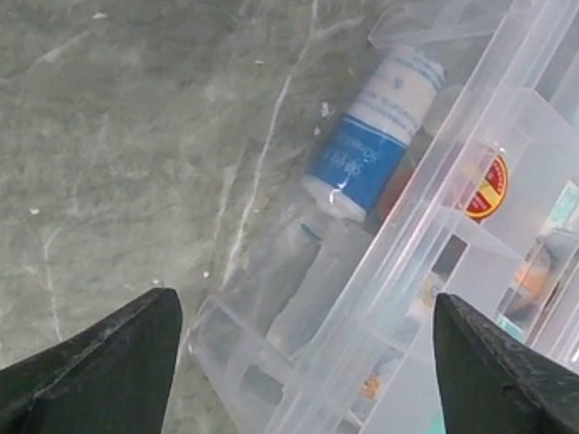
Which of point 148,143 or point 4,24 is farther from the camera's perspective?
point 148,143

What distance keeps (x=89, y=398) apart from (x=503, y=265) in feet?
0.491

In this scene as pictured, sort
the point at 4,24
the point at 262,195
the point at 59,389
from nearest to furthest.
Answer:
the point at 59,389 → the point at 4,24 → the point at 262,195

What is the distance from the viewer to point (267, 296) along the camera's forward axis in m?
0.319

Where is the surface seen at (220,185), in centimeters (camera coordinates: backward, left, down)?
(-30.1, 3.1, -1.4)

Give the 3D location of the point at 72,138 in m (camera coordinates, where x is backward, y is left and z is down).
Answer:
(-0.275, 0.089, -0.032)

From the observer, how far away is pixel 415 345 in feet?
0.704

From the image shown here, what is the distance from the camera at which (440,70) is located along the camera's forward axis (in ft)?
0.959

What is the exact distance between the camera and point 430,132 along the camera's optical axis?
29.6 cm

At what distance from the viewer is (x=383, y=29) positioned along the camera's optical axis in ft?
1.003

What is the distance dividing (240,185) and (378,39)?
0.095 m

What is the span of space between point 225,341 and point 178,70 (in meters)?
0.128

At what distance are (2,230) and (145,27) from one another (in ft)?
0.335

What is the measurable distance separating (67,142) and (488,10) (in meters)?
0.175

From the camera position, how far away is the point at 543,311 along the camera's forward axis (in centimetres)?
23.3

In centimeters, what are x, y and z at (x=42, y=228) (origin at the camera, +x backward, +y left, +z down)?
(-27.6, 10.2, 0.5)

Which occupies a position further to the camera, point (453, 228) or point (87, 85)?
point (87, 85)

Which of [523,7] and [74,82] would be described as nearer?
[523,7]

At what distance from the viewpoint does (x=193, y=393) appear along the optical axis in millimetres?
313

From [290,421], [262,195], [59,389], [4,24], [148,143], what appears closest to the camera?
[59,389]

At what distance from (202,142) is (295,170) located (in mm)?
47

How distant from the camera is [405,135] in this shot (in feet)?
0.961

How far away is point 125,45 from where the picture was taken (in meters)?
0.277
